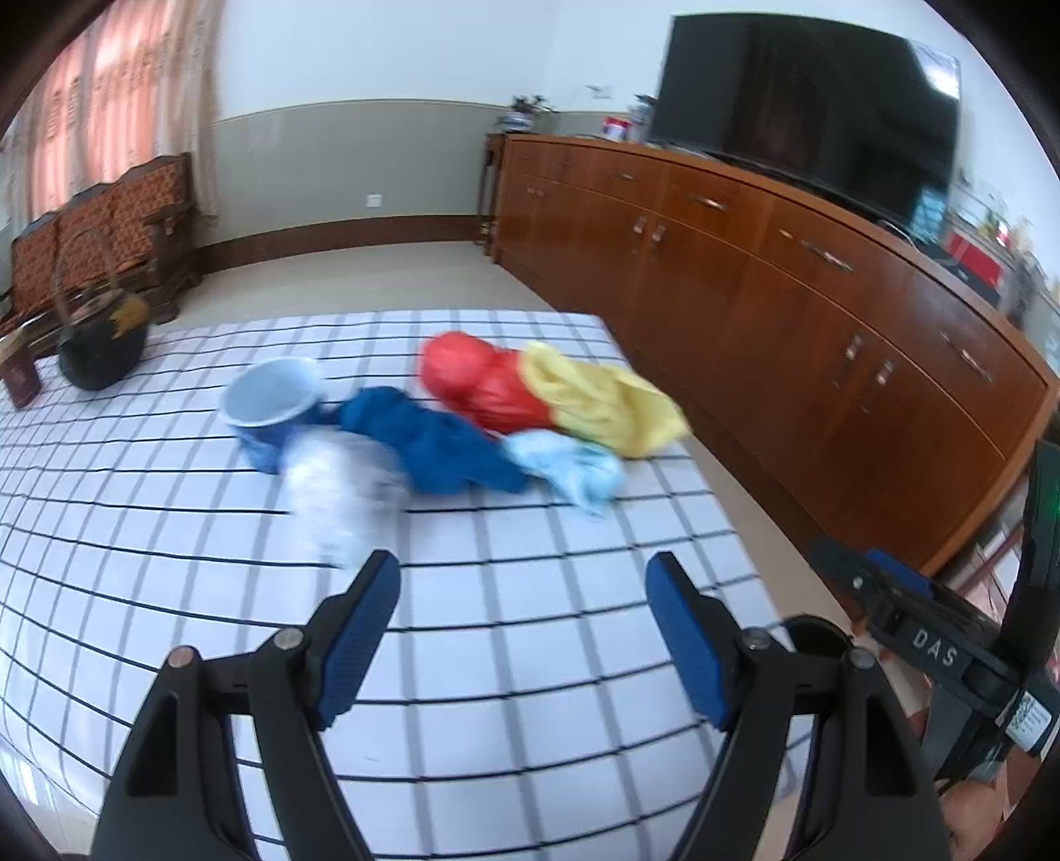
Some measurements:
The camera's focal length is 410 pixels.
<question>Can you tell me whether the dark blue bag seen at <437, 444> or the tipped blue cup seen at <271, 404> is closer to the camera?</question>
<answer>The dark blue bag.</answer>
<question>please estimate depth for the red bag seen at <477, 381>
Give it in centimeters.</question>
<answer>Around 27.5 centimeters.</answer>
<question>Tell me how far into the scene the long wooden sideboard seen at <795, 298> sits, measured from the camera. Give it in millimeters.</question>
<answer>Around 723 millimeters.</answer>
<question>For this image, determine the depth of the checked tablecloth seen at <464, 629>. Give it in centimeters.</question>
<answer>Around 19.2 centimeters.</answer>
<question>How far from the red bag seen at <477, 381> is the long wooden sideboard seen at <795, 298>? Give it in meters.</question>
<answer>Around 0.864 meters.</answer>
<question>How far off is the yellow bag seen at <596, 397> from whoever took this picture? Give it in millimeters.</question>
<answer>Around 253 millimeters.</answer>
